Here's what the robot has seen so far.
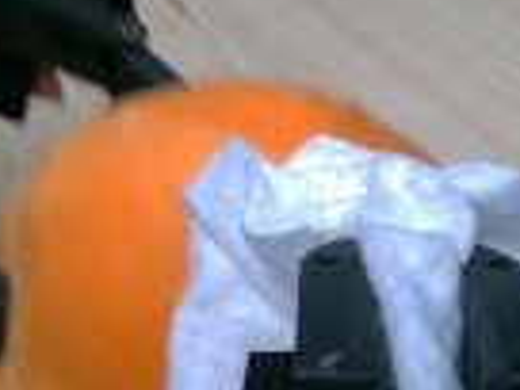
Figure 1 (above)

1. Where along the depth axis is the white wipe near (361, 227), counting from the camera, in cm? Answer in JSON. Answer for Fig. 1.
{"answer_cm": 10.6}
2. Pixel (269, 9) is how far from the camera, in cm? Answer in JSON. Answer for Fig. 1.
{"answer_cm": 44.2}
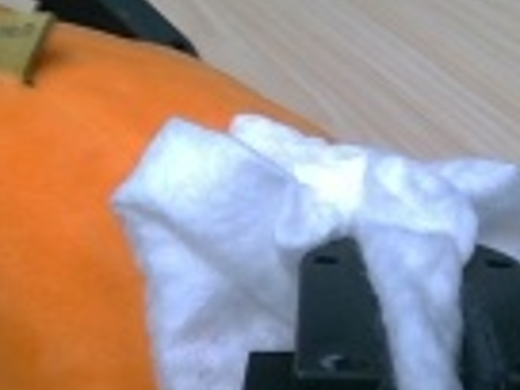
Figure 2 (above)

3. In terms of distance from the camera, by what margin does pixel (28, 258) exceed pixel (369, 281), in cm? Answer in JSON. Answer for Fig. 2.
{"answer_cm": 2.4}
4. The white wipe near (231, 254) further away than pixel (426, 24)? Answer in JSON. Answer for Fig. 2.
{"answer": false}
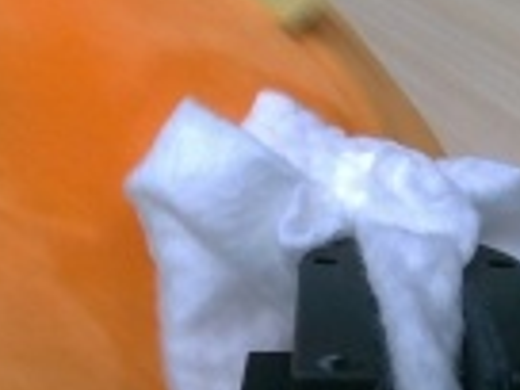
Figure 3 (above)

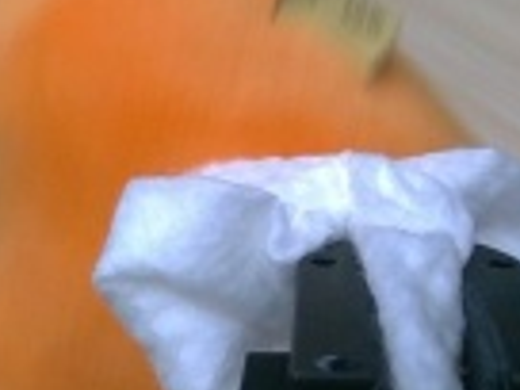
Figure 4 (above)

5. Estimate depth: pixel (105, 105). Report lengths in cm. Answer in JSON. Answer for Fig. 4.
{"answer_cm": 11.6}
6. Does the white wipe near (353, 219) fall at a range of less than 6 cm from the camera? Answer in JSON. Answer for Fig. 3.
{"answer": false}
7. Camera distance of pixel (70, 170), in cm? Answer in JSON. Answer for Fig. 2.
{"answer_cm": 12.6}
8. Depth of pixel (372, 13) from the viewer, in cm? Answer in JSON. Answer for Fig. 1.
{"answer_cm": 43.7}
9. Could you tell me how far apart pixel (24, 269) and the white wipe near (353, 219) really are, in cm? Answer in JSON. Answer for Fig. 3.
{"answer_cm": 4.9}
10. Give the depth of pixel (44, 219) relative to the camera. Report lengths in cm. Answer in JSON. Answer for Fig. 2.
{"answer_cm": 12.0}
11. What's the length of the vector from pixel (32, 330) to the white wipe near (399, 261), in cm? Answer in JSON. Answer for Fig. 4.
{"answer_cm": 5.0}
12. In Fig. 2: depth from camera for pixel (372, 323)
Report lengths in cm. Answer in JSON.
{"answer_cm": 8.1}
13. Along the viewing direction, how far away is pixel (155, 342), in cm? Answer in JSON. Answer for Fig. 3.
{"answer_cm": 10.6}
